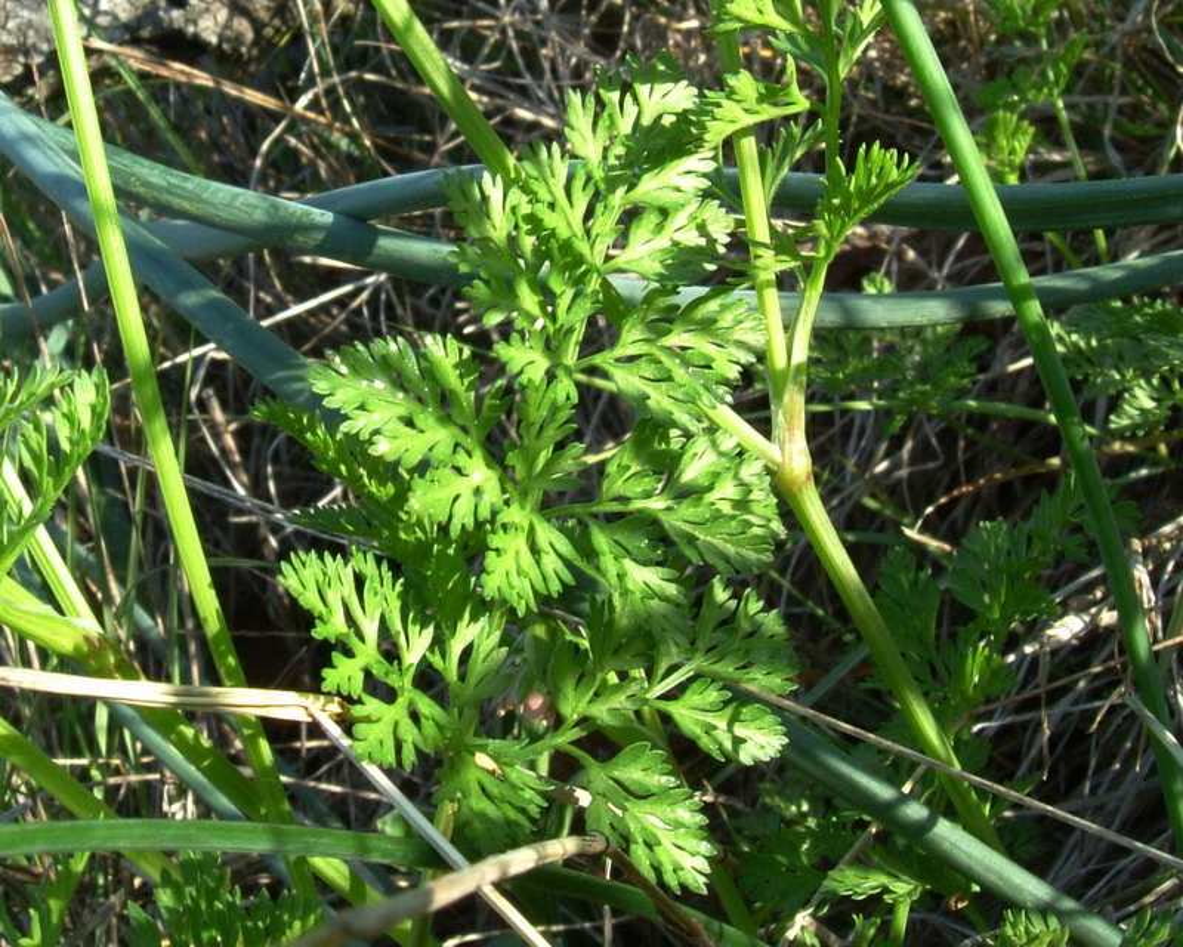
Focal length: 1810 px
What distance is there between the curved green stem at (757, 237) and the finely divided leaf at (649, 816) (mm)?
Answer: 119mm
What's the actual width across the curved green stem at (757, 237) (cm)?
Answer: 0.4cm
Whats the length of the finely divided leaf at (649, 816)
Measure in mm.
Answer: 36mm
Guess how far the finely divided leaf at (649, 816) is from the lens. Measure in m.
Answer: 0.350m
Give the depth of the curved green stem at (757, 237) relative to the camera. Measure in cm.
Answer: 37.2cm
